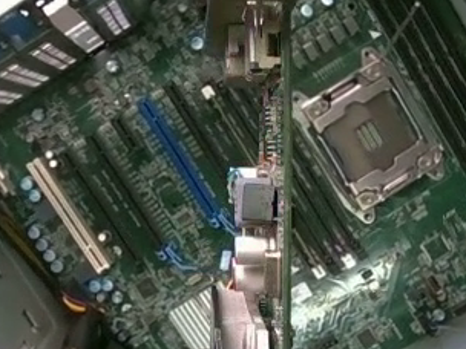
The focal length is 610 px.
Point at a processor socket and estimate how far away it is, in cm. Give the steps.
Pixel: (368, 130)
Edge pixels: (338, 83), (402, 187)
Span in pixels = √((402 - 338)² + (187 - 83)²) = 122 px
Actual span ≈ 8.2 cm
Distance = focal length · actual span / span in pixels = 610 · 8.2 / 122 = 41.0 cm
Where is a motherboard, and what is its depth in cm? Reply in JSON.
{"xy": [416, 225], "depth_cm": 41.4}
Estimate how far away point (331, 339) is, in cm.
42.1
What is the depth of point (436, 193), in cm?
41.2
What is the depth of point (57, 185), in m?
0.395
